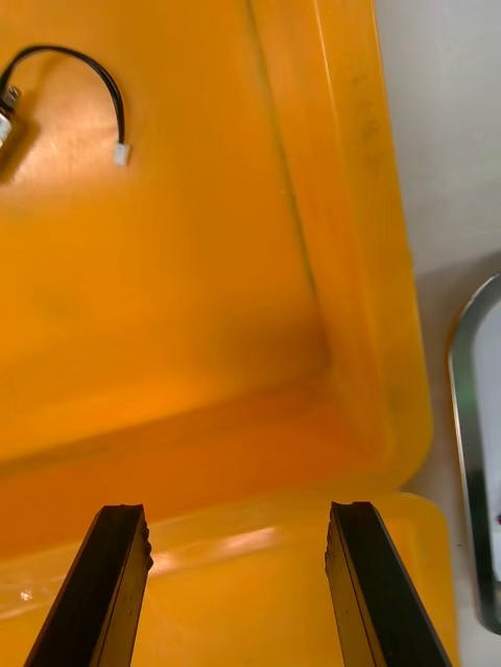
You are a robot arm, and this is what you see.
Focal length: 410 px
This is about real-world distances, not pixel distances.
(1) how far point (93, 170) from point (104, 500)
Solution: 14.1 centimeters
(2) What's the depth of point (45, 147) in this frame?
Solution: 16.5 centimeters
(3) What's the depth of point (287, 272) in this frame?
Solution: 19.1 centimeters
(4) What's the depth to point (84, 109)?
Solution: 16.1 centimeters
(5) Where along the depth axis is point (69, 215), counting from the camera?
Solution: 17.5 centimeters
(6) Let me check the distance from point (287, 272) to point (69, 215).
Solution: 9.9 centimeters
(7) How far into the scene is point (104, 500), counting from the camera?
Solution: 17.7 centimeters
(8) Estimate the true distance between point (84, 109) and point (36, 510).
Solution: 17.4 centimeters
